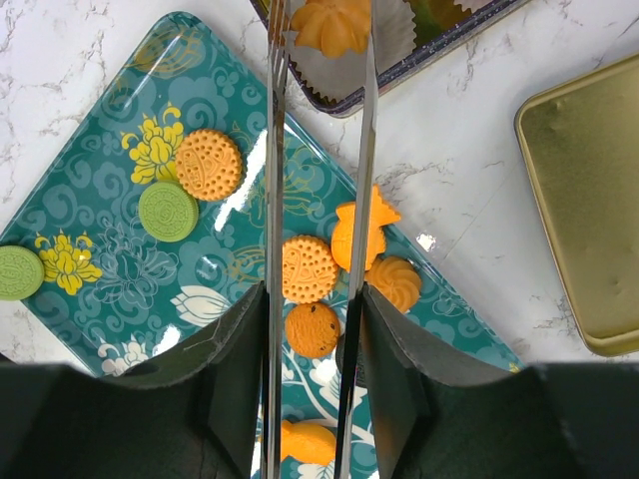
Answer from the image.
[request] Should the camera pan left to bring the ridged orange round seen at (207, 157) to the centre of the shot?
[reply] yes
[request] If the wrist rolled 180 degrees so the camera is upside down, would the ridged orange round show up to the right or left of the green disc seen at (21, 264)?
[reply] left
